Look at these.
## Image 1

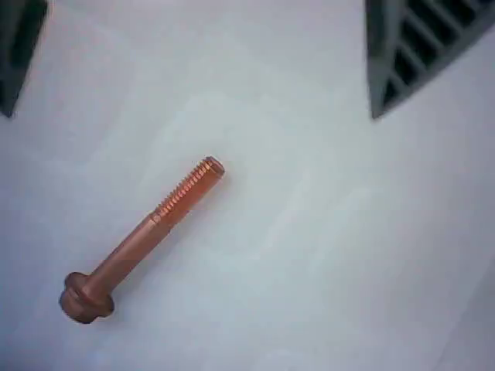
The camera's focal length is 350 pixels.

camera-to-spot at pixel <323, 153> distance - 0.269 m
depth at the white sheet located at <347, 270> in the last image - 0.264 m
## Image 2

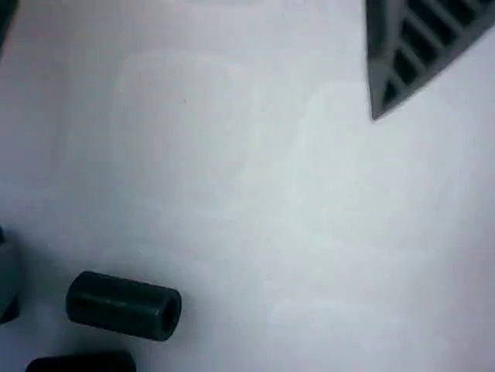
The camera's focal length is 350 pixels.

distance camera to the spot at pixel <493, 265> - 0.283 m
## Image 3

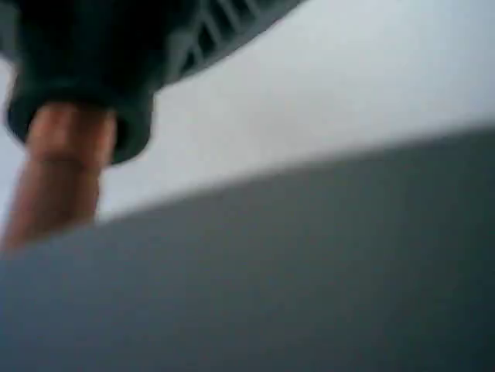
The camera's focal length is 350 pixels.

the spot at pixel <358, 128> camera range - 0.321 m
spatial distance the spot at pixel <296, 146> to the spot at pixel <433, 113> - 0.128 m
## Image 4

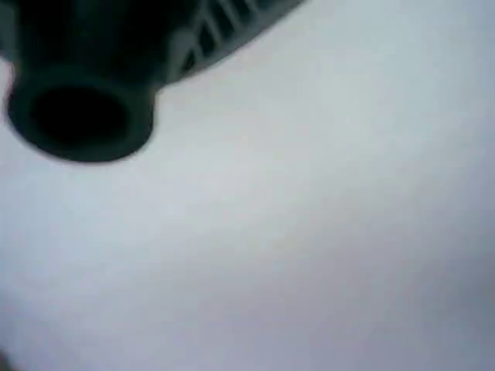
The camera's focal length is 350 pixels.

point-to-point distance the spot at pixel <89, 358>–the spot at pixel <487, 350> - 0.217 m
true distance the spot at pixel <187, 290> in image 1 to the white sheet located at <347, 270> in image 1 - 0.119 m
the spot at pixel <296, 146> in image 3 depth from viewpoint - 0.318 m
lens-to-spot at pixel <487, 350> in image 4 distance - 0.191 m
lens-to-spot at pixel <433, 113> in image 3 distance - 0.319 m
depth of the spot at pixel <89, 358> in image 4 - 0.191 m
